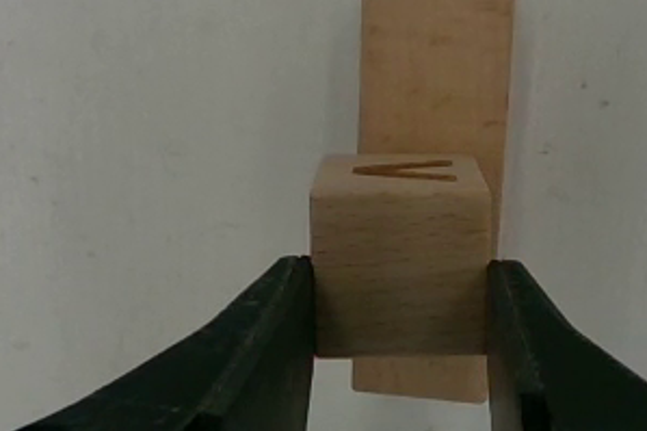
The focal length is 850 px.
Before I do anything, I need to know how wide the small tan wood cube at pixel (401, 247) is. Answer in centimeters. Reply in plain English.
The breadth of the small tan wood cube at pixel (401, 247) is about 3.1 centimeters.
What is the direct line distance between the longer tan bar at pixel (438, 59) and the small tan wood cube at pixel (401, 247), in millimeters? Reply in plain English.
The small tan wood cube at pixel (401, 247) lies at a distance from the longer tan bar at pixel (438, 59) of about 40 millimeters.
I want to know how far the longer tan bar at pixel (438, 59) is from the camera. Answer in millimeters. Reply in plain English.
Along the camera's viewing axis, the longer tan bar at pixel (438, 59) is 164 millimeters out.
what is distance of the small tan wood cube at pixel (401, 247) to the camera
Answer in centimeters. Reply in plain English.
The small tan wood cube at pixel (401, 247) has a depth from the camera of 14.6 centimeters.
